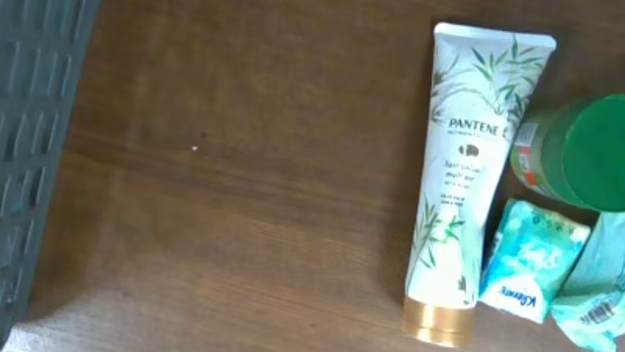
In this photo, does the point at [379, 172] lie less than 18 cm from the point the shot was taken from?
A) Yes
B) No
B)
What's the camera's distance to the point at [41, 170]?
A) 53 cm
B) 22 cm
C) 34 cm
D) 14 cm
C)
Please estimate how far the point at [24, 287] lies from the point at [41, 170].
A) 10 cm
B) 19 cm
A)
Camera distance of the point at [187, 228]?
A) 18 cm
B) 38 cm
B)
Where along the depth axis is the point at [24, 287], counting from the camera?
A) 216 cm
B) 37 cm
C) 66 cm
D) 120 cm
B)
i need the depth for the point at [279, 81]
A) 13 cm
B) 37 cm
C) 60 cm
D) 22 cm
B)
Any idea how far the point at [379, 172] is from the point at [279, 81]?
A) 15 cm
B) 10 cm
B)
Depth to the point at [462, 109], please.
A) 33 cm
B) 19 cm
A)
